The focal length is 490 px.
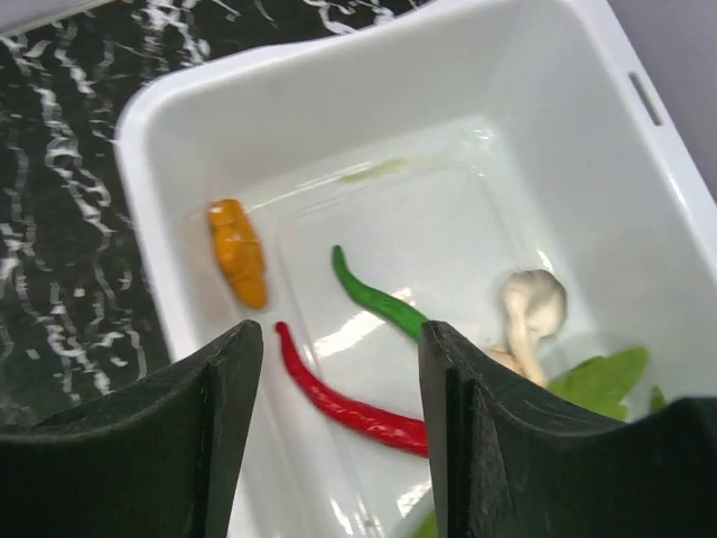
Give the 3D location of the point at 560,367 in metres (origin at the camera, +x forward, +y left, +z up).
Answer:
(0.399, -0.168, -0.081)

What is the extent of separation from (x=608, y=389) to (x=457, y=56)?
26.2 centimetres

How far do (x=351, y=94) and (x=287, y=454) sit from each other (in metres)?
0.265

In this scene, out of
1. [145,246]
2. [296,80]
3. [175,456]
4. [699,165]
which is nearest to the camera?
[175,456]

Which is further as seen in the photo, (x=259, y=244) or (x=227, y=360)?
(x=259, y=244)

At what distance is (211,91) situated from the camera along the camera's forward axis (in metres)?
0.291

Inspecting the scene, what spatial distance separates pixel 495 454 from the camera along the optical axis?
0.221 ft

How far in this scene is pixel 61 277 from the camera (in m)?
0.403

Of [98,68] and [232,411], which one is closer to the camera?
[232,411]

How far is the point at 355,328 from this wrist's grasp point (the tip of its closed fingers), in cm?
25.4

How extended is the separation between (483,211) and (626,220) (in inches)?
4.92

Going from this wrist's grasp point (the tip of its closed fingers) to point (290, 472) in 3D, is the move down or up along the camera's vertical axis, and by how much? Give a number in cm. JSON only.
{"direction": "down", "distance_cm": 12.8}

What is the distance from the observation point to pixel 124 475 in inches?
2.37

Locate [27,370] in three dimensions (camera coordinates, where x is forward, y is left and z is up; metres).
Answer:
(0.387, 0.264, -0.081)

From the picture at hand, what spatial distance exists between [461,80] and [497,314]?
192 mm

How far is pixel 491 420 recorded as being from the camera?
72 millimetres

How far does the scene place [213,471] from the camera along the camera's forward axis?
9.7 centimetres

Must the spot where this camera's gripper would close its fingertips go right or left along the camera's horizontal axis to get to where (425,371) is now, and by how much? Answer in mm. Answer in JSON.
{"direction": "right", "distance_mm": 24}

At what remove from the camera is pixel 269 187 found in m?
0.417

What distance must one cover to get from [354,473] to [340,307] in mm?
131

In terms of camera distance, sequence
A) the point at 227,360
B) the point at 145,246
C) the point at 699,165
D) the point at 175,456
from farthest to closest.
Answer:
1. the point at 699,165
2. the point at 145,246
3. the point at 227,360
4. the point at 175,456

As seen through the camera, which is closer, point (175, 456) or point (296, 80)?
point (175, 456)

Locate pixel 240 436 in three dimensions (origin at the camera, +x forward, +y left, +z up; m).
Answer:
(0.120, 0.029, -0.042)

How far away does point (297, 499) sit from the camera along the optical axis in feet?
1.140

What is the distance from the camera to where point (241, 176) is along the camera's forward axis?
15.45 inches

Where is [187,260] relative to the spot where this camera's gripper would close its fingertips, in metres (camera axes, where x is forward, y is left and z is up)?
(0.130, 0.092, 0.023)

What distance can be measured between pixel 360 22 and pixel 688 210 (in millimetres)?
333
